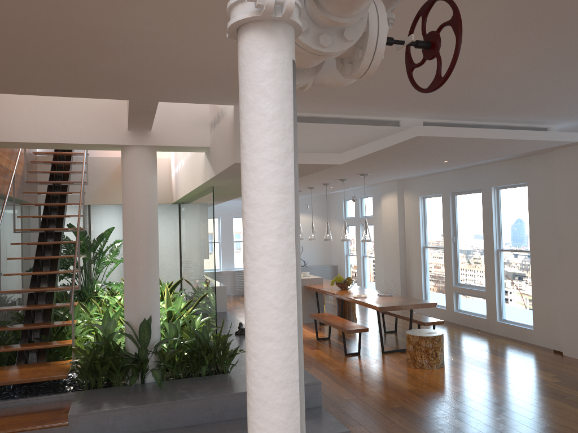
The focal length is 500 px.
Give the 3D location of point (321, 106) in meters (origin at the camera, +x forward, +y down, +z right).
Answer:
(3.92, -0.86, 0.25)

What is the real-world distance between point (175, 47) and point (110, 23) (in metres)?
0.39

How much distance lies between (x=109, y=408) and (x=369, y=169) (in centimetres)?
435

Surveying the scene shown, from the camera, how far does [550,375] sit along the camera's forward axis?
18.7 ft

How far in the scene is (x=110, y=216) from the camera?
8697 mm

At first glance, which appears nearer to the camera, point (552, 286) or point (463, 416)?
point (463, 416)

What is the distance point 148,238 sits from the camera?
4696 millimetres

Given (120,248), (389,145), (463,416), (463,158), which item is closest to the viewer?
(389,145)

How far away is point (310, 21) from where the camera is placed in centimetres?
114

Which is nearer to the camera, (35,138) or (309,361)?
(35,138)

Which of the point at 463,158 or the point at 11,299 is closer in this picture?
the point at 463,158

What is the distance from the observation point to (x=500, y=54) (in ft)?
9.34

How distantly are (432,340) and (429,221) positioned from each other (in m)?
4.10

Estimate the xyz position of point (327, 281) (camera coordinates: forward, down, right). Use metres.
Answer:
(9.86, 1.28, 0.76)

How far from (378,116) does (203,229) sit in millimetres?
2940

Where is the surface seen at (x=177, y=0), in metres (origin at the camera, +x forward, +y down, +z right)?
(2.07, -0.89, -0.46)

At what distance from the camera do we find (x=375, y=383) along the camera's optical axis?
5.61 m

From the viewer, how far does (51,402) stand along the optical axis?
14.2 feet

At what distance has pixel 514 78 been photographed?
3.31 metres

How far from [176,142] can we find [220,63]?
2.05 metres

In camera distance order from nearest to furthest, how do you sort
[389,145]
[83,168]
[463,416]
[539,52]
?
[539,52]
[389,145]
[463,416]
[83,168]

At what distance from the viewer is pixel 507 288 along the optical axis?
7.77 metres

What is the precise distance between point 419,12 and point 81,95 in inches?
105
